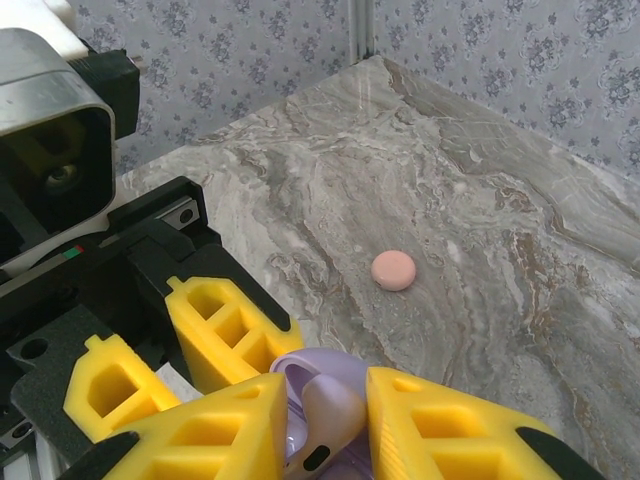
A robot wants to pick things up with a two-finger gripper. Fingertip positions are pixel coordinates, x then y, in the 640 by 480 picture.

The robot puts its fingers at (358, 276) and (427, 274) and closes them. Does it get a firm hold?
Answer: Yes

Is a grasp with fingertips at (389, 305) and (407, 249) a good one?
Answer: Yes

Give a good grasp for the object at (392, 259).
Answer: [[363, 272], [423, 277]]

